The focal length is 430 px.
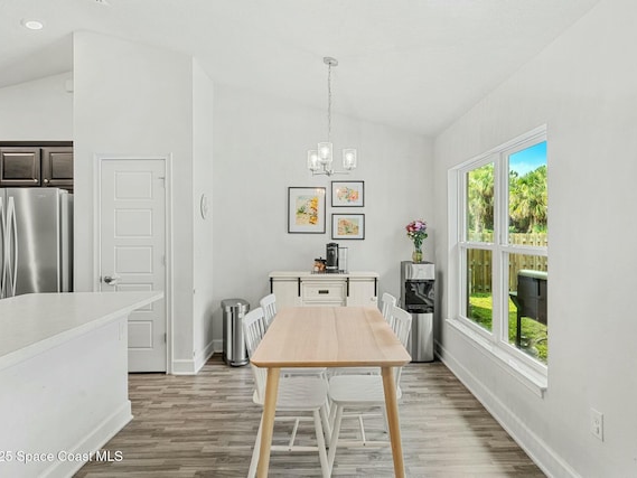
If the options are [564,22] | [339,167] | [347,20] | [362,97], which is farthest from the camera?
[339,167]

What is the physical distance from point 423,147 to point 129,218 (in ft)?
10.7

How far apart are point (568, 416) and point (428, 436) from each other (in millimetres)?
924

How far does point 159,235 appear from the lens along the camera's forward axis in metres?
4.21

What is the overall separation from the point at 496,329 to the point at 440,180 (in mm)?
1919

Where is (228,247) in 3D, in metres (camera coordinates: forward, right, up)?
(5.00, -1.02, -0.10)

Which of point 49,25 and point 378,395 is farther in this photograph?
point 49,25

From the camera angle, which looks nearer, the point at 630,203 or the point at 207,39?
the point at 630,203

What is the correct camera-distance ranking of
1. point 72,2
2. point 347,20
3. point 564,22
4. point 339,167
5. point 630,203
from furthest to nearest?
point 339,167
point 72,2
point 347,20
point 564,22
point 630,203

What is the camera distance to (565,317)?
2.29 metres

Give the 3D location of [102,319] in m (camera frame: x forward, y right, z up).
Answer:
(2.28, -1.12, -0.42)

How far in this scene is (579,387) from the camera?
2146 mm

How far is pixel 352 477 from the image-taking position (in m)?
2.37

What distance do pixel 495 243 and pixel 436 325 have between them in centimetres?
176

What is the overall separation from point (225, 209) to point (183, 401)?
7.25 feet

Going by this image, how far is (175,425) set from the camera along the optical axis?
3071 mm

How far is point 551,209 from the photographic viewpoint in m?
2.42

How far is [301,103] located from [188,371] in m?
3.10

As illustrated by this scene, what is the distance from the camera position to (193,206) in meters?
4.20

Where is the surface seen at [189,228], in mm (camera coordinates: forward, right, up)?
(4196, -1234, 97)

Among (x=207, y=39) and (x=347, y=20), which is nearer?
(x=347, y=20)

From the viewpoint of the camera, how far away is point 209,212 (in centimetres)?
488

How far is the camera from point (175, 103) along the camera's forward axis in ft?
13.6
